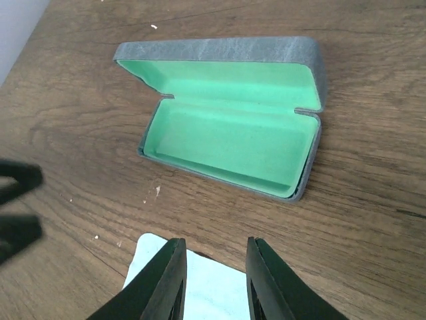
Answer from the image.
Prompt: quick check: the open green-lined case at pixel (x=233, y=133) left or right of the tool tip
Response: right

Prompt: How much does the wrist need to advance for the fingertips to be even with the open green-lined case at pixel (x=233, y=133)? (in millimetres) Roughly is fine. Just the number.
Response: 148

